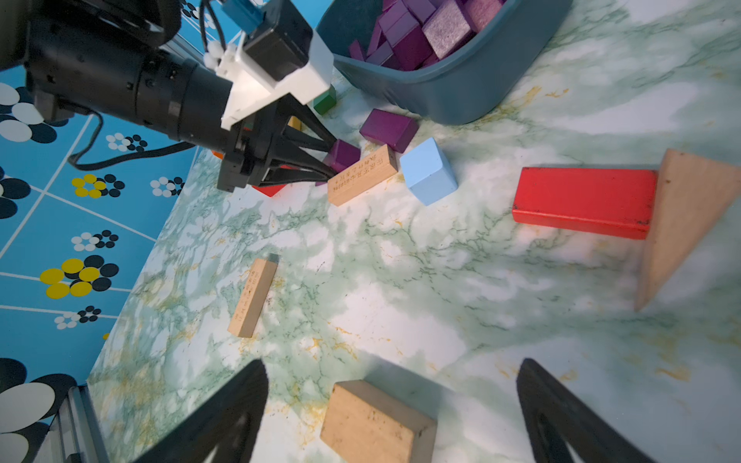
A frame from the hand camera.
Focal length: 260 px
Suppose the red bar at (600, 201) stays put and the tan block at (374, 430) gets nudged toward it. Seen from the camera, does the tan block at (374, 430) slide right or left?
right

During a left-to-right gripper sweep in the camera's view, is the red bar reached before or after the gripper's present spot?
after

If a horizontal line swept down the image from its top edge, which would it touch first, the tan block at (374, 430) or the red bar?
the red bar

